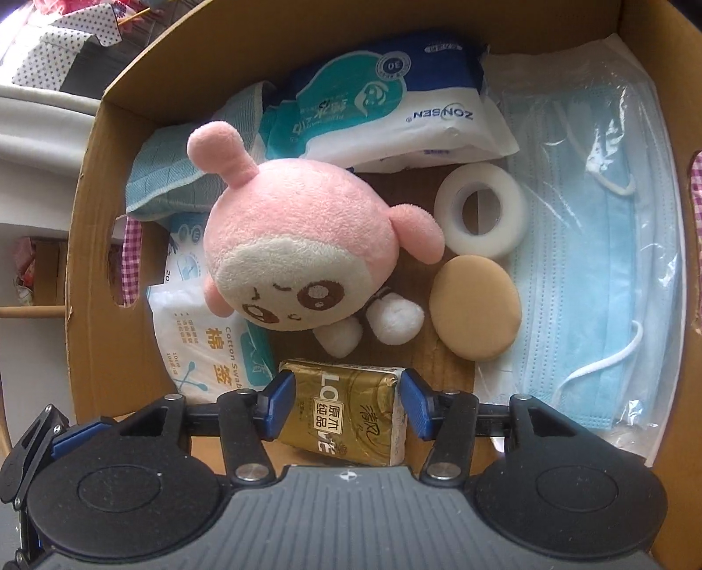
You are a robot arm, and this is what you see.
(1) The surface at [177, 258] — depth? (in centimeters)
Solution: roughly 23.5 centimeters
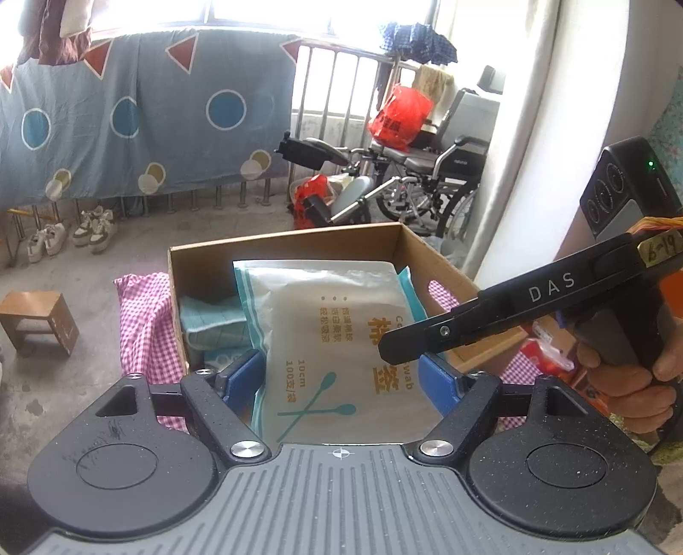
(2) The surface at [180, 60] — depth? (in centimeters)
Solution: roughly 106.8 centimeters
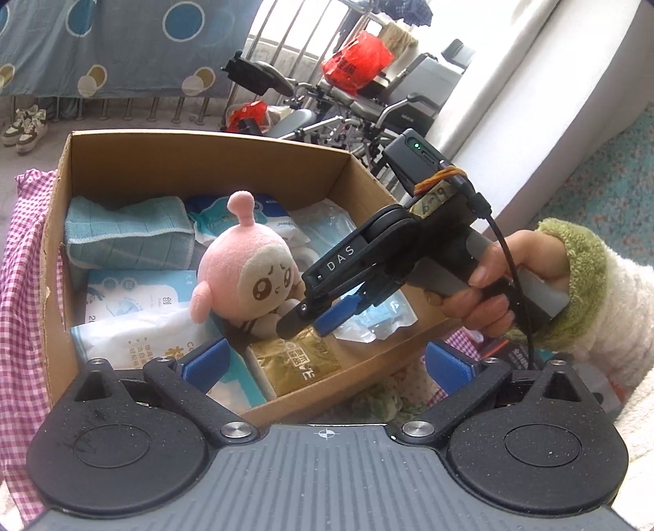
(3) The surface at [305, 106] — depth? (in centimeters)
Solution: roughly 136.5 centimeters
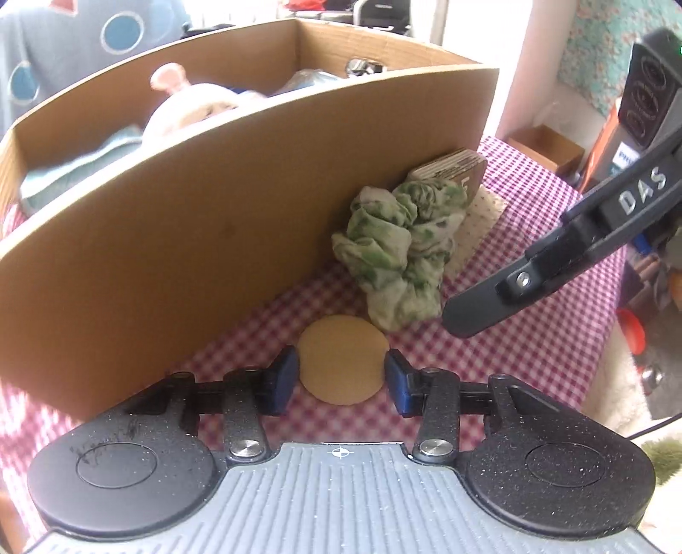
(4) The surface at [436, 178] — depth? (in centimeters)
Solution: roughly 17.3 centimeters
